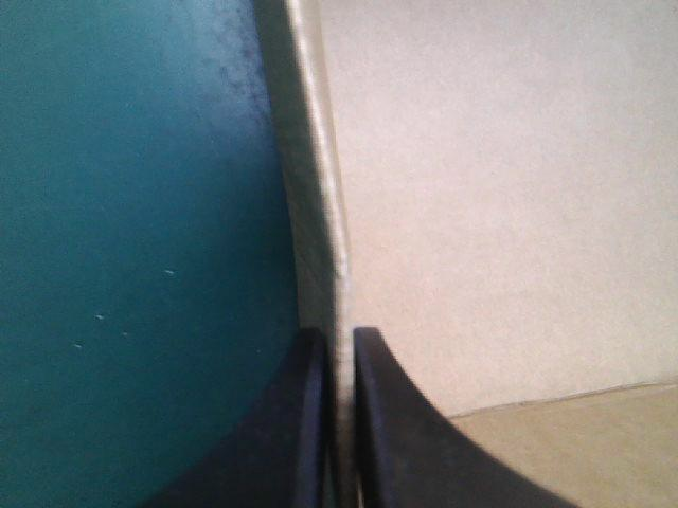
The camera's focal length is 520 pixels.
### Which has the lower depth value, the spot at 260,89 or the spot at 396,425?
Closer: the spot at 396,425

### How far does the spot at 408,93 lie from the point of view of this shot?
Roughly 18.5 centimetres.

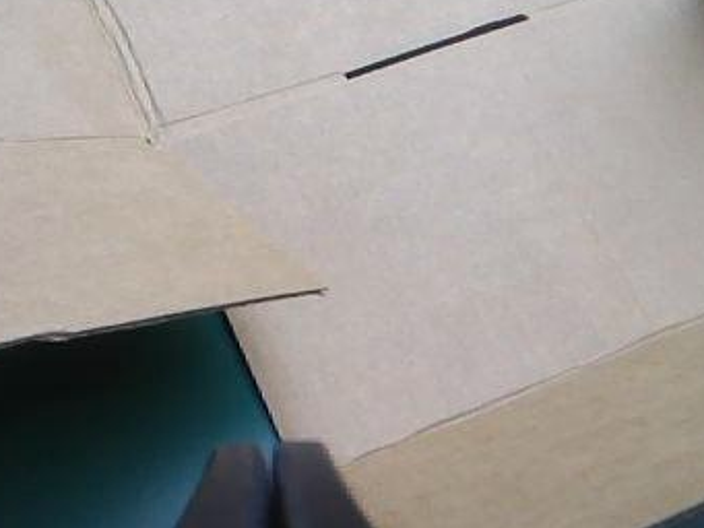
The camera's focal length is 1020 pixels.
### Which has the lower depth value, the spot at 455,458 or the spot at 440,52?
Closer: the spot at 455,458

### How far does the spot at 544,456 lie from the point of view of this shot?
Roughly 23.0 centimetres.

